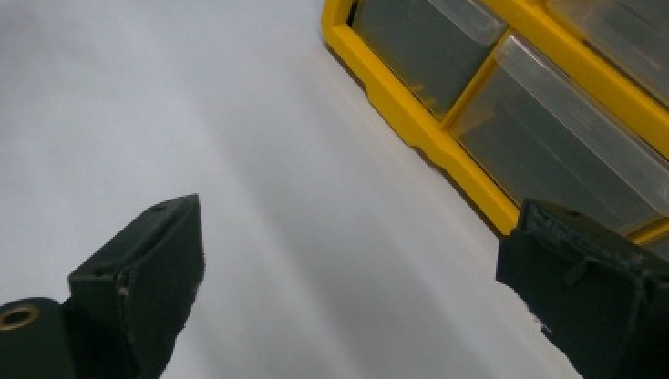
How far from the camera would you say the organizer at [514, 90] is? [inches] A rough figure will do.
9

Give me the range from the camera to the spot at pixel [542, 70]. [inches] A rough figure will do.
8

Tell me how far into the scene the spot at pixel [635, 48] sits, measured from the camera. [inches] A rough figure will do.
7

I wonder if the spot at pixel [237, 19] is further away from the camera than the spot at pixel [562, 115]. Answer yes or no.
Yes

How far back from the lens is the spot at pixel [607, 166]? [inches] A rough figure will do.
8

how about the spot at pixel [183, 153], is it farther than 5.2 inches from the camera
Answer yes or no.
Yes

